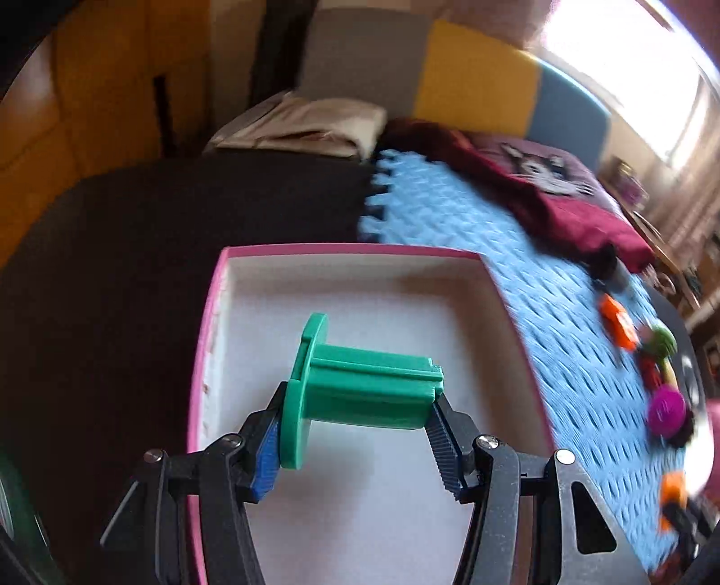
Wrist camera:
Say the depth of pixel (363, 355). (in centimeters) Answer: The camera is 10.9cm from pixel (363, 355).
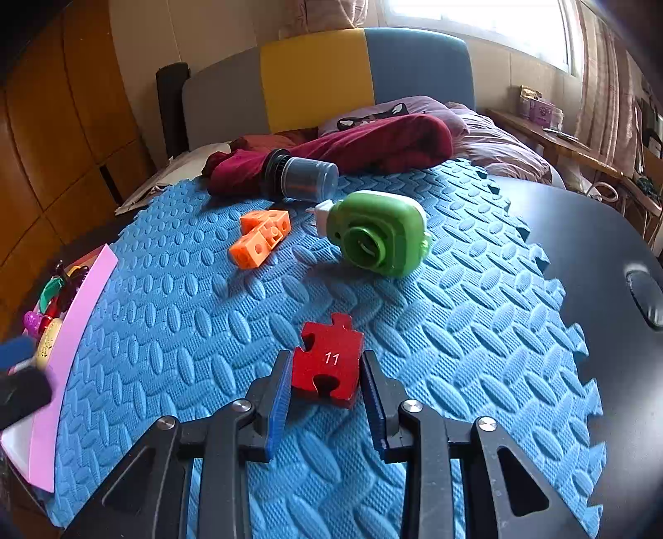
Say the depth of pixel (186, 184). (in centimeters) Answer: The camera is 39.7cm from pixel (186, 184).
